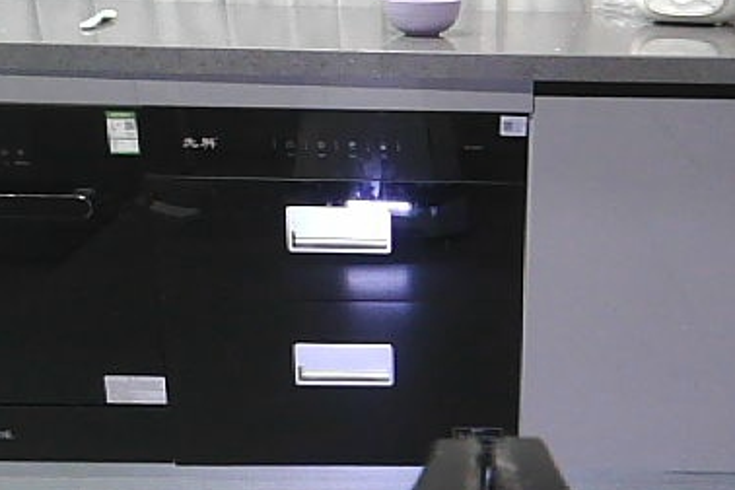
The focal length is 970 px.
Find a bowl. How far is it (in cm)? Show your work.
Position in the image: (420, 16)
Edge pixels: (387, 15), (455, 15)
Apparent size = 455 − 387 = 68 px
Real size ≈ 10.7 cm
Depth = focal length × real size ÷ apparent size = 970 × 10.7 ÷ 68 = 152.6 cm
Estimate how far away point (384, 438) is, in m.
1.653
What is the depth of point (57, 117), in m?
1.442
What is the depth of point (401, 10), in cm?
152.0
